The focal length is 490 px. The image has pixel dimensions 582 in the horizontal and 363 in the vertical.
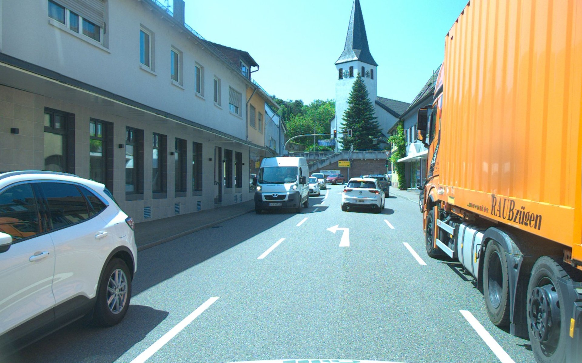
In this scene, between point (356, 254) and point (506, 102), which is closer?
point (506, 102)

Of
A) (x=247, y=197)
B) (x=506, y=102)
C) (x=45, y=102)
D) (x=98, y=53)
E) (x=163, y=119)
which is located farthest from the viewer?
(x=247, y=197)

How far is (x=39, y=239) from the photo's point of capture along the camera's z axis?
382cm

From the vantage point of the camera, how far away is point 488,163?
5.89 meters

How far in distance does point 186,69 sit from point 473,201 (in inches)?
602

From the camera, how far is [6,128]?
389 inches

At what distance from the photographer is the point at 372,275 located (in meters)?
7.58

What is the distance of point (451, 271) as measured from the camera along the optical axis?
27.4 feet

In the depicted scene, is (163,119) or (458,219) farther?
(163,119)

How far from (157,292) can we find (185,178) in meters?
13.1

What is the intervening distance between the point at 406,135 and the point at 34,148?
3944 cm

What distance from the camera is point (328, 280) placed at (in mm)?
7185

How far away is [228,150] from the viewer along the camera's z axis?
84.4 feet

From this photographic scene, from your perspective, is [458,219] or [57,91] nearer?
[458,219]

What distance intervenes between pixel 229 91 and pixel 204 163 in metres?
5.52

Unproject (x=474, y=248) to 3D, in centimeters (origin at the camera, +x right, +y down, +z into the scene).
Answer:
(244, 91, 668)

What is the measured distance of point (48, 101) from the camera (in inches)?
441

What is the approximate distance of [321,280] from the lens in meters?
7.25

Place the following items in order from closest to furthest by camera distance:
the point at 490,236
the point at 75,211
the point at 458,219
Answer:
the point at 75,211, the point at 490,236, the point at 458,219

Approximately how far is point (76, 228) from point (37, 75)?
5.57 metres

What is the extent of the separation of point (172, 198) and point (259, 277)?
36.7 ft

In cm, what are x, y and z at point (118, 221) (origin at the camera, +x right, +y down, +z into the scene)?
(-198, 46, 548)

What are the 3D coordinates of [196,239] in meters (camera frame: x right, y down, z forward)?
(-2.60, 1.53, 12.90)
